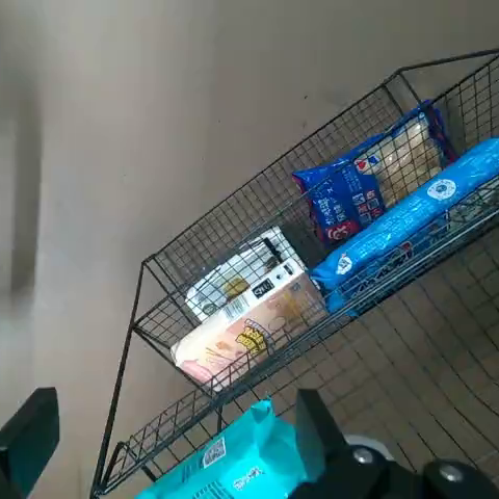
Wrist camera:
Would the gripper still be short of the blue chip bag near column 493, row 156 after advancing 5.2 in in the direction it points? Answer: Yep
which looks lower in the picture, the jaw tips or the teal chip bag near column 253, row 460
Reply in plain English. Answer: In the picture, the teal chip bag near column 253, row 460 appears lower than the jaw tips.
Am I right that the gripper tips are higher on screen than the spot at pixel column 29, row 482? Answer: Yep.
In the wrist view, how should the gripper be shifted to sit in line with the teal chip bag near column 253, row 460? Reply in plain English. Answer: 1.4 in to the right and 2.4 in down to line up with the teal chip bag near column 253, row 460.
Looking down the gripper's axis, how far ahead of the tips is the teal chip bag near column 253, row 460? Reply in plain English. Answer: About 1.9 in along the axis.
